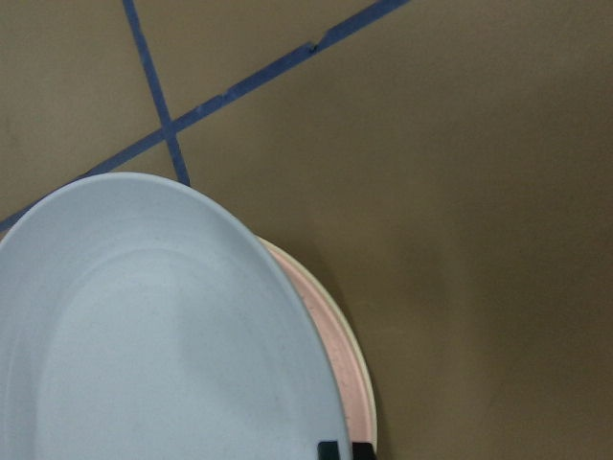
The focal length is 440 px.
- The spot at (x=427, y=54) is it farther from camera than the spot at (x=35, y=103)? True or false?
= false
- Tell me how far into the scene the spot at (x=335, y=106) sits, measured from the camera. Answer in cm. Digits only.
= 27.5
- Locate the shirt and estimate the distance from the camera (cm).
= not in the image
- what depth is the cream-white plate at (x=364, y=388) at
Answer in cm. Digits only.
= 25.3
